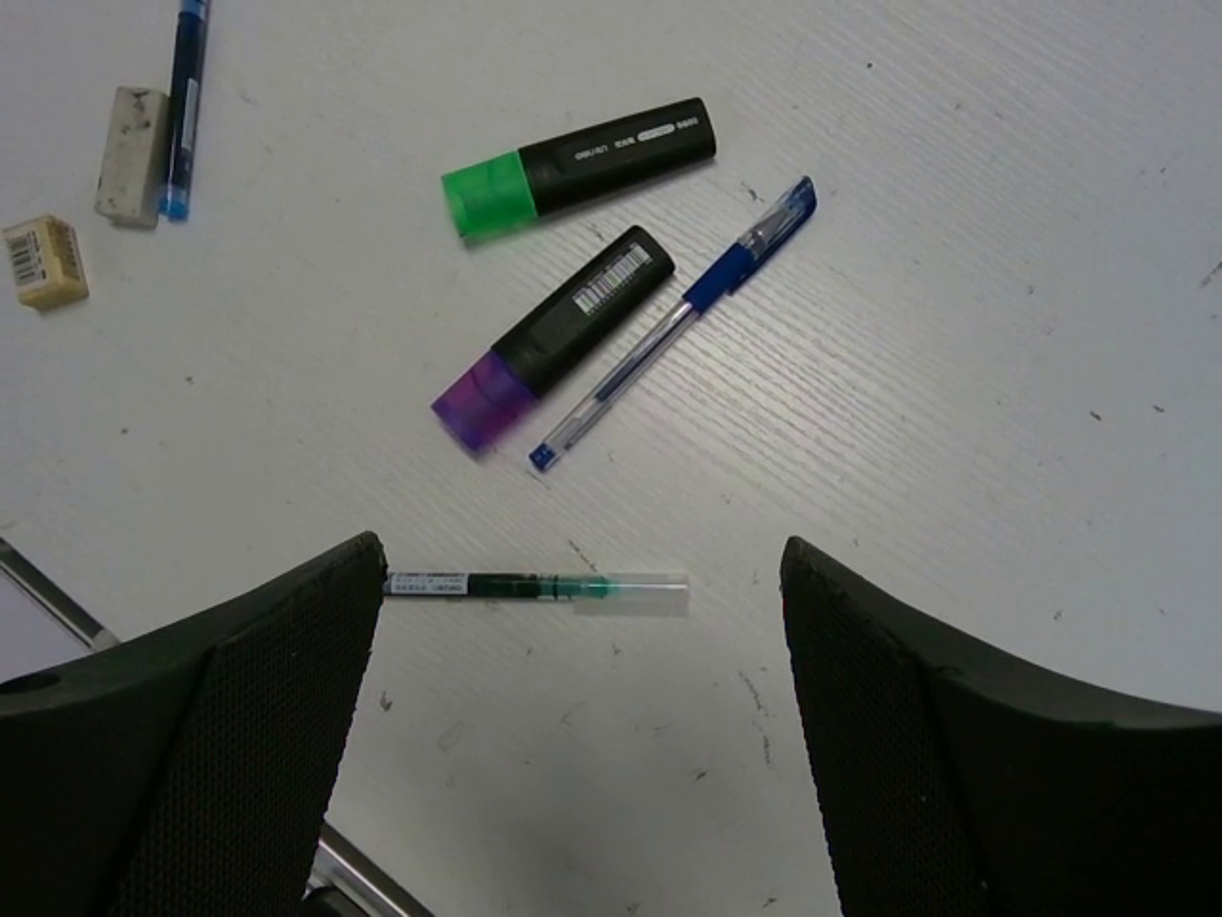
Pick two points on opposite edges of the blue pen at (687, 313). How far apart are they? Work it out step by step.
Physical span ≈ 14.8 cm
Edges: (536, 466), (814, 187)
Apparent span = √((814 − 536)² + (466 − 187)²) = 394 px
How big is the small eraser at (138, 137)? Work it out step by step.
Physical span ≈ 5.7 cm
Edges: (124, 223), (147, 88)
Apparent span = √((147 − 124)² + (223 − 88)²) = 137 px
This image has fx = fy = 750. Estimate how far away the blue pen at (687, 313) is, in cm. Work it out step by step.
Distance = focal length × physical span / apparent span = 750 × 14.8 / 394 = 28.2 cm
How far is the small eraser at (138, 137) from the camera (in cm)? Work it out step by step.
Distance = focal length × physical span / apparent span = 750 × 5.7 / 137 = 31.2 cm
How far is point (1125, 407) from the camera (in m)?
0.270
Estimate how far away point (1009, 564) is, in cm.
27.0
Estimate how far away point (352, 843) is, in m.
0.287
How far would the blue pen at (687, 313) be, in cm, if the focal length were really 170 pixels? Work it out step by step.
Distance = focal length × physical span / apparent span = 170 × 14.8 / 394 = 6.4 cm
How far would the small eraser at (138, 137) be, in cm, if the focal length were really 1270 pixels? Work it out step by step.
Distance = focal length × physical span / apparent span = 1270 × 5.7 / 137 = 52.8 cm
